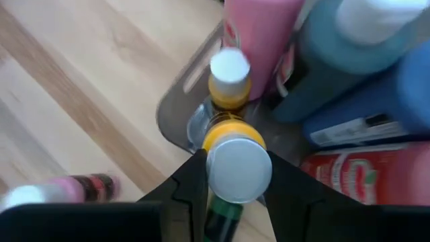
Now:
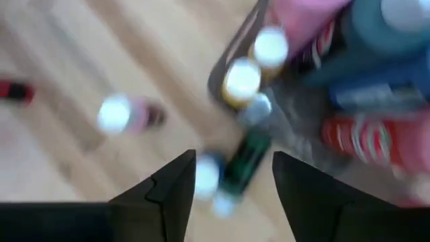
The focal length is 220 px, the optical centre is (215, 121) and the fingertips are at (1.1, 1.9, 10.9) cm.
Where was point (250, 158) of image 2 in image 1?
[222, 230]
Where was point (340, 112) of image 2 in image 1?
[319, 149]
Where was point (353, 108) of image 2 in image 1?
[331, 144]
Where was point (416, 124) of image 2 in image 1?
[406, 154]
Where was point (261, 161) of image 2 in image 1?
[235, 230]
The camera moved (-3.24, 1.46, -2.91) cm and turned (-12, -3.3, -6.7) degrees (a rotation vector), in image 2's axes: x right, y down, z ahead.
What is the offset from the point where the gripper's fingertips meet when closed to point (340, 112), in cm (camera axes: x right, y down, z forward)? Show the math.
Match in image 1: (319, 149)
Lens distortion: small
Without the rotation = (319, 149) rotated by (12, 3.3, 6.7) degrees = (332, 116)
Disparity in x = 332 - 340 = -8 px, too small to triangulate
Estimated depth ≈ 25.1 cm
Right of the camera = (x - centre x) · depth / focal length = (340 - 215) · 25.1 / 220 = 14.3 cm
Down from the camera = (y - centre y) · depth / focal length = (112 - 121) · 25.1 / 220 = -1.0 cm
From the fingertips = (right, down, depth) - fingertips = (14.3, -1.0, 25.1) - (1.1, 1.9, 10.9) = (13.2, -2.9, 14.2) cm
Between the fingers? no
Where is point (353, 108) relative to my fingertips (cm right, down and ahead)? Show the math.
Match in image 1: (331, 144)
Lens distortion: small
Without the rotation = (331, 144) rotated by (12, 3.3, 6.7) degrees = (346, 112)
Disparity in x = 346 - 353 = -7 px, too small to triangulate
Estimated depth ≈ 22.4 cm
Right of the camera ≈ 14.2 cm
Down from the camera ≈ -1.4 cm
From the fingertips = (right, down, depth) - fingertips = (14.2, -1.4, 22.4) - (1.1, 1.9, 10.9) = (13.1, -3.3, 11.5) cm
Between the fingers? no
